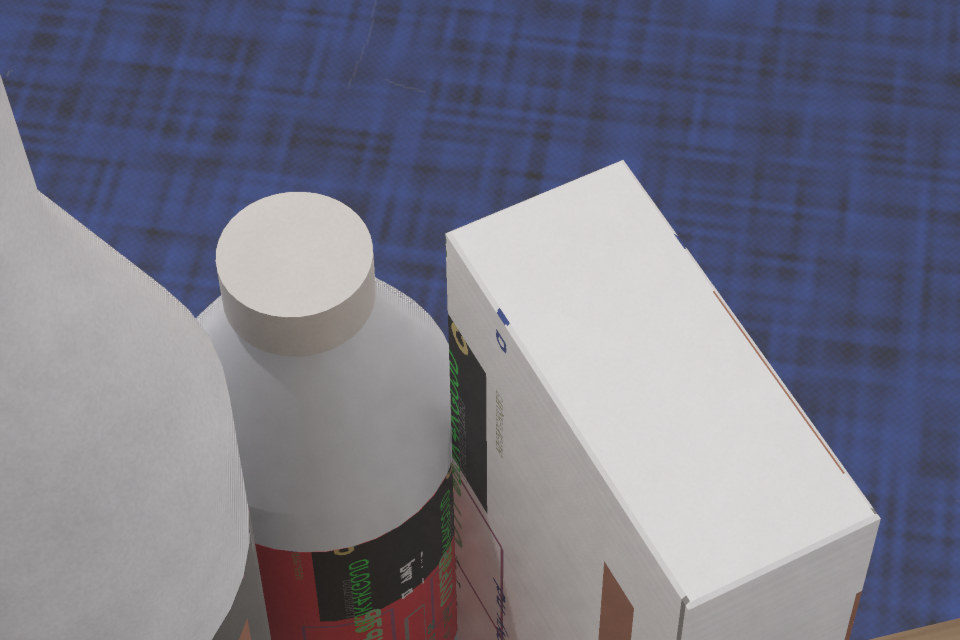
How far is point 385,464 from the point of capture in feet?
1.537

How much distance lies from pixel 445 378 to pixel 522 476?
0.141 feet

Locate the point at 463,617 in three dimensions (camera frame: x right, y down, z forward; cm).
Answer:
(-0.4, 6.9, 54.2)

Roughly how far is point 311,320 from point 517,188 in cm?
21.6

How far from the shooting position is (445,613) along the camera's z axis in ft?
1.754

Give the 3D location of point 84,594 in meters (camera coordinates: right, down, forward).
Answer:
(-0.061, 0.042, 0.362)

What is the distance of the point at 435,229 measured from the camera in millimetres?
642

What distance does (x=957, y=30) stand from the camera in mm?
683

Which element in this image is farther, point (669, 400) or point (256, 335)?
point (256, 335)

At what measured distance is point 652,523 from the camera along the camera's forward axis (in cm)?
39.2

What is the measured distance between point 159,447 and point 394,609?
0.509 feet

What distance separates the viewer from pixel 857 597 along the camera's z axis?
0.415 metres

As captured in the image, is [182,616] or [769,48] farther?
[769,48]

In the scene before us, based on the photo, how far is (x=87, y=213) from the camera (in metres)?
0.646

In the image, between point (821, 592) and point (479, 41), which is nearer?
point (821, 592)

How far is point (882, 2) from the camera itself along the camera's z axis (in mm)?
689

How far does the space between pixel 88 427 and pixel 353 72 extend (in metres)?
0.336

